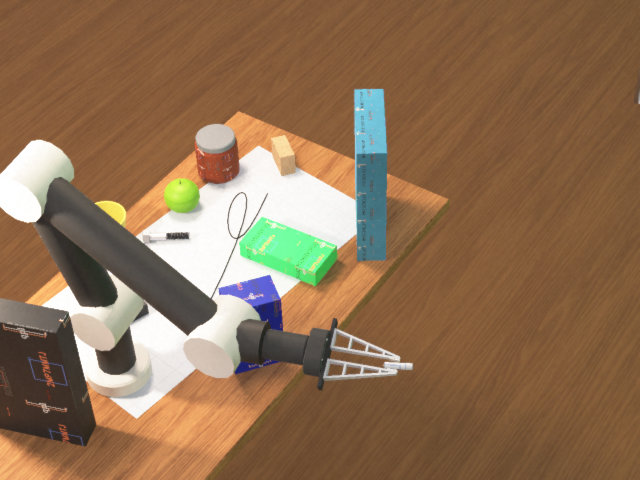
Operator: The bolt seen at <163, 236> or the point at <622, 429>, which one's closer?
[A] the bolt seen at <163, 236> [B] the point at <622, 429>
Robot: [A]
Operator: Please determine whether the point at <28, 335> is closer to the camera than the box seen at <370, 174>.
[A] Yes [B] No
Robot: [A]
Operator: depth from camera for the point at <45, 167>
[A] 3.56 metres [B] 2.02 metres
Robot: [B]
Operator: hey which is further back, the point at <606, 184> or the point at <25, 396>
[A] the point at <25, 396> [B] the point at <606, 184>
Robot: [B]
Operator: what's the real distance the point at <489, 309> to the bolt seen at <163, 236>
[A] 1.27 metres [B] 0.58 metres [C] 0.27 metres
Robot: [A]
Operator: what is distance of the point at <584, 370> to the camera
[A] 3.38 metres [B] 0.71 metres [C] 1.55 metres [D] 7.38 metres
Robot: [A]
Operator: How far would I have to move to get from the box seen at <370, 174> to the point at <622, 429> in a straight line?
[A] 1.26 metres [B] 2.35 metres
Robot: [A]
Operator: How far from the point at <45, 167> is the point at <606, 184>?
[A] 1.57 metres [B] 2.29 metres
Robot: [B]
